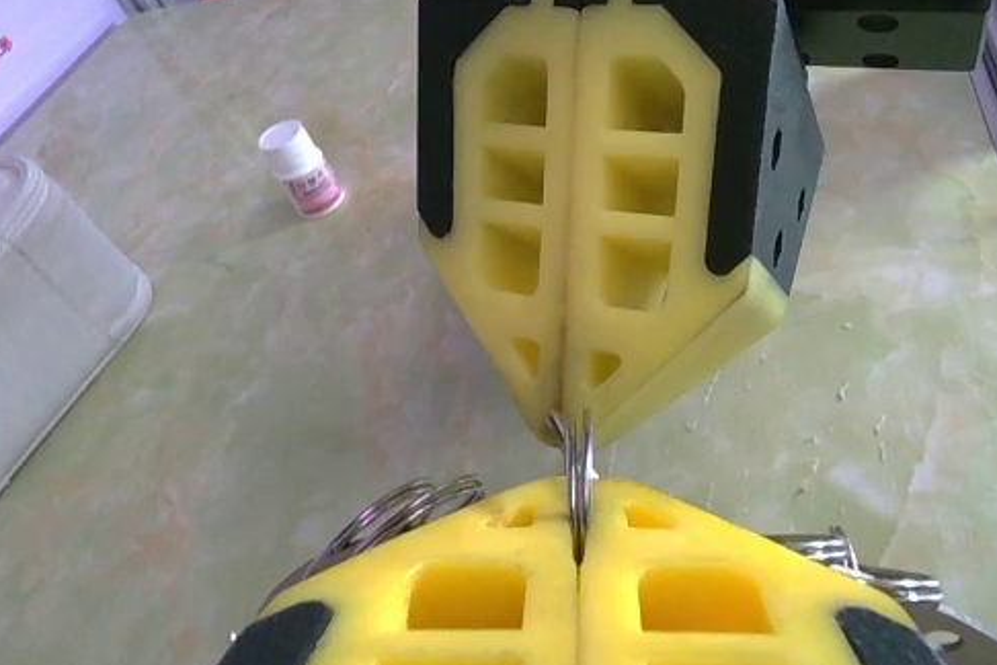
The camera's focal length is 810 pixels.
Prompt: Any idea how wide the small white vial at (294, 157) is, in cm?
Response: 2.7 cm.

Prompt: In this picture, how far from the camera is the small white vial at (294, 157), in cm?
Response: 42.9 cm.

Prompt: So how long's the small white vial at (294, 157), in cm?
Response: 5.6 cm.

